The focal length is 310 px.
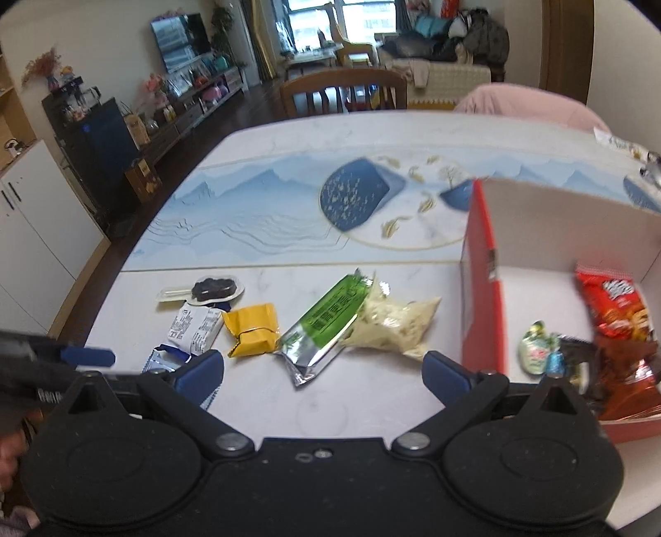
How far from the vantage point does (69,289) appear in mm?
1479

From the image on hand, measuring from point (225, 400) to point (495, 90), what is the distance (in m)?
0.980

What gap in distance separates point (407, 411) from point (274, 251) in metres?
0.246

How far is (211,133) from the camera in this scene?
2.782 metres

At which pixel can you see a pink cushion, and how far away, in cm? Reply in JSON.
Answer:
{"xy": [524, 102], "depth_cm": 62.8}

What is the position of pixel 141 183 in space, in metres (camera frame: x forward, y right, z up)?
(1.971, -1.397, 0.751)

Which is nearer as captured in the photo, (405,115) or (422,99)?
(405,115)

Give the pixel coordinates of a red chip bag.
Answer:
(612, 305)

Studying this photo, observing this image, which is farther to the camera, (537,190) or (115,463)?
(537,190)

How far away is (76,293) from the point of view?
153.5cm

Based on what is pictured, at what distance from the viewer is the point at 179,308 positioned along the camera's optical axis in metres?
0.347

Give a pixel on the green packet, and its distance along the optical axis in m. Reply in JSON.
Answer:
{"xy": [326, 326], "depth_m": 0.274}

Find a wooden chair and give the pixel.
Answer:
(345, 87)

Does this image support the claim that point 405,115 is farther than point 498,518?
Yes

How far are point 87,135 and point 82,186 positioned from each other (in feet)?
1.218

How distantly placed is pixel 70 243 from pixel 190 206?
1.721m

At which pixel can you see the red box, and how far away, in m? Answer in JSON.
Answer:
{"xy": [480, 289], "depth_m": 0.210}

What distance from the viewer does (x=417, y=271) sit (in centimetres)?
32.6

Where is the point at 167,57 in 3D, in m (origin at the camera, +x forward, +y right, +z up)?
(2.452, -1.775, 2.538)

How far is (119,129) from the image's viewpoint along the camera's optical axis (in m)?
1.755

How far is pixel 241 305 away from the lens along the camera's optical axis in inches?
13.19

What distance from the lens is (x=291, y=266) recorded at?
1.181ft
